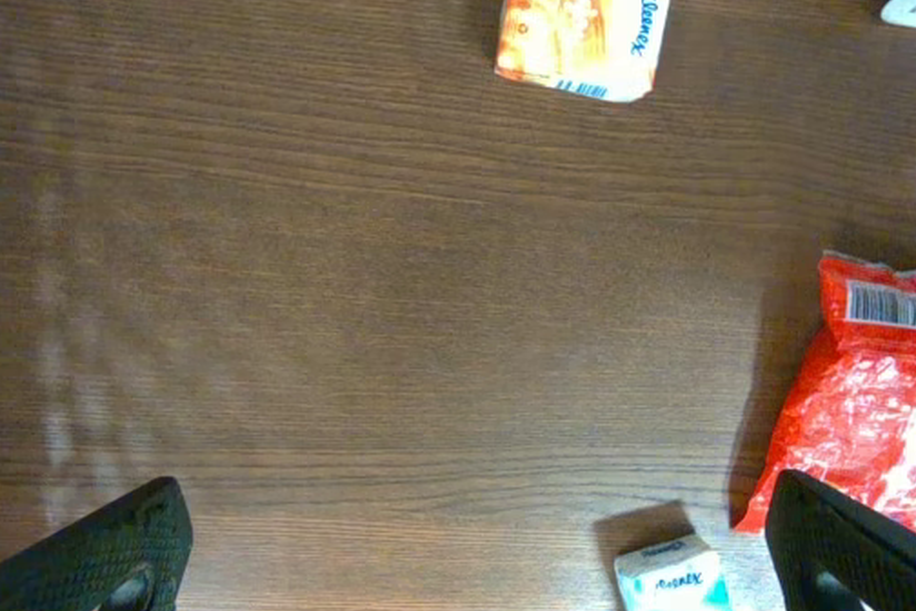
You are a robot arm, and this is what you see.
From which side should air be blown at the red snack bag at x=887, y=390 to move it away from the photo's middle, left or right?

left

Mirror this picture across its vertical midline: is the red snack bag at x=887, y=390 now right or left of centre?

left

